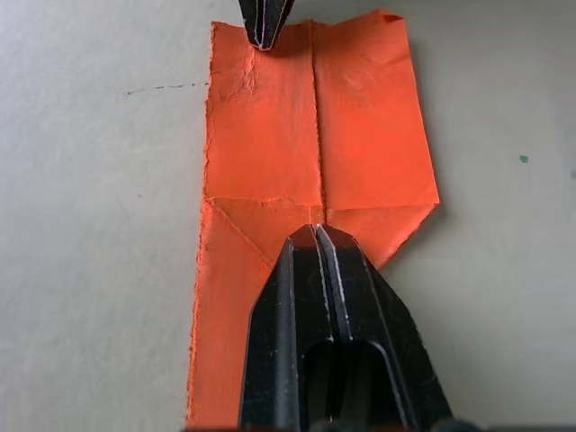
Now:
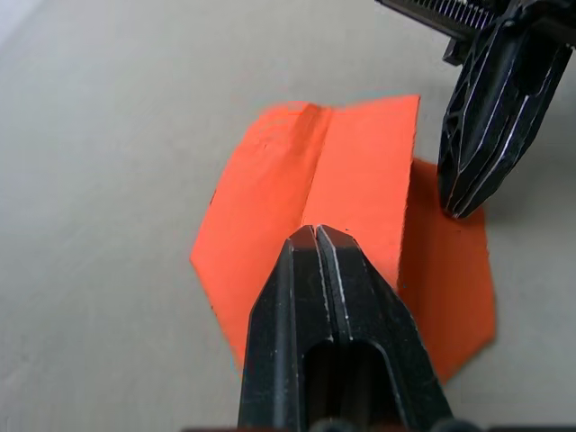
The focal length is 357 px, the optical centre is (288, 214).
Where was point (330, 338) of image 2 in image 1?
on the gripper
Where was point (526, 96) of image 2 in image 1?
out of view
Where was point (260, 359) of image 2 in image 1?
on the gripper
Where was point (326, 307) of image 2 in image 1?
on the gripper
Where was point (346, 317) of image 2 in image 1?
on the gripper
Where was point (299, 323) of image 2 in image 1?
on the gripper
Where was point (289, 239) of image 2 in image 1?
on the gripper
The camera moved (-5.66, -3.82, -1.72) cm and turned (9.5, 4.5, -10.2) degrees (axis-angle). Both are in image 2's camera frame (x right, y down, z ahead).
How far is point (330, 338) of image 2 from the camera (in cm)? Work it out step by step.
Match in image 1: it moves with the camera, so can't triangulate
Depth by eye ≈ 5.7 cm
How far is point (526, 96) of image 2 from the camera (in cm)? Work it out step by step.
Match in image 1: out of view, so can't triangulate
Depth by eye ≈ 12.5 cm
